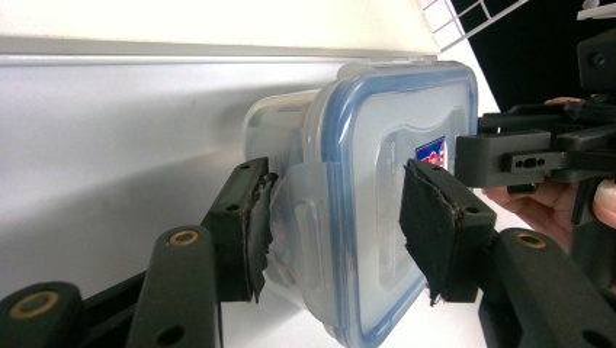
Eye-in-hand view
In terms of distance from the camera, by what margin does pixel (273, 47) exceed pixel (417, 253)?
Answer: 7.6 centimetres
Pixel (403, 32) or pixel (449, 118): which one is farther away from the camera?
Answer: Pixel (403, 32)
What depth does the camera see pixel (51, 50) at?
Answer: 10.2 centimetres
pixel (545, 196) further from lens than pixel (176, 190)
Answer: Yes
